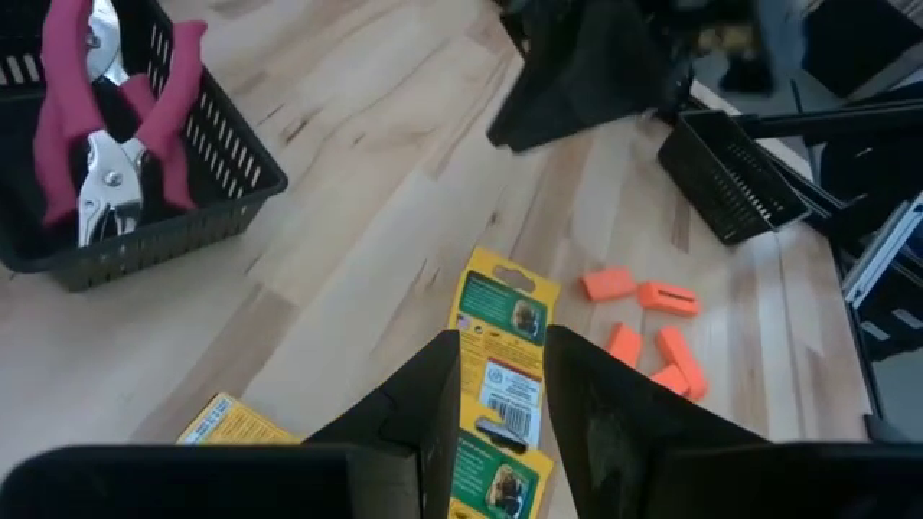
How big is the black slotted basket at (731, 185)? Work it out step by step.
Real size: about 14.4 cm
Opposite edges: (679, 118), (768, 229)
Apparent size = sqrt((768 - 679)^2 + (229 - 118)^2) = 142 px
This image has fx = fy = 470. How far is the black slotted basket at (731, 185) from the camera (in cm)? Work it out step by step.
Distance = focal length * real size / apparent size = 470 * 14.4 / 142 = 47.7 cm
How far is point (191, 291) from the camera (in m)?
0.241
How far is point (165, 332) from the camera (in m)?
0.226
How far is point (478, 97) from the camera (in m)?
0.441
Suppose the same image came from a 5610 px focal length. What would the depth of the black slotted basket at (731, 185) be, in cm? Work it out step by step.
Distance = focal length * real size / apparent size = 5610 * 14.4 / 142 = 568.9 cm
